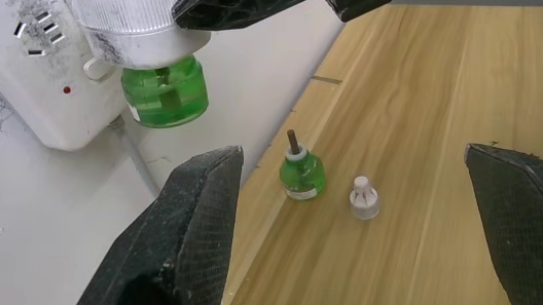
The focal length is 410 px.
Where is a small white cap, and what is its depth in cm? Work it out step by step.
Location: (364, 197)
Edges: (350, 201), (377, 195)
Apparent span = √((377 − 350)² + (201 − 195)²) = 28 px
Real span ≈ 2.5 cm
Depth = focal length × real span / apparent span = 410 × 2.5 / 28 = 36.6 cm
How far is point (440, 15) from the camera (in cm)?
62.8
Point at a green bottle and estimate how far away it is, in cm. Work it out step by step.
Location: (302, 168)
Edges: (280, 171), (318, 158)
Apparent span = √((318 − 280)² + (171 − 158)²) = 40 px
Real span ≈ 3.9 cm
Depth = focal length × real span / apparent span = 410 × 3.9 / 40 = 40.0 cm
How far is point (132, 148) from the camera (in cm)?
29.4
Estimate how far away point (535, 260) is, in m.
0.07
